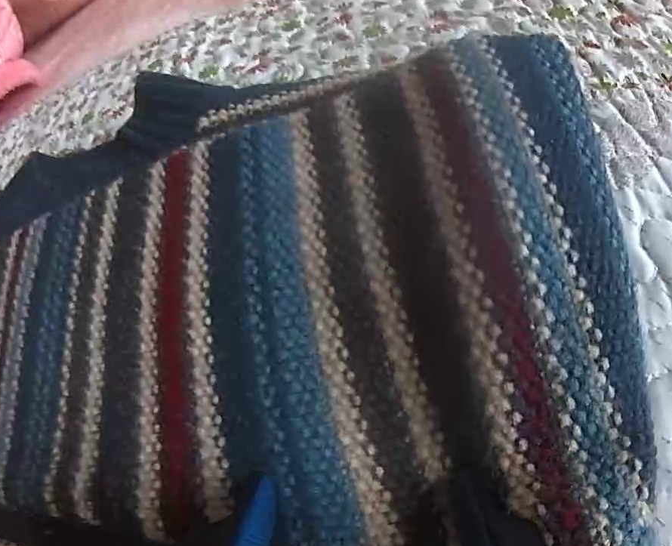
Between point (534, 473) and point (246, 417), the one more in the foreground is point (534, 473).
Point (444, 22) is at a depth of 21.5 centimeters.
As the crow flies, point (534, 473) to point (465, 238) is 6.1 centimeters.
The distance from the camera to point (439, 493) is 9.9 centimeters.
From where the picture was taken, point (203, 232) is about 16.1 centimeters away.
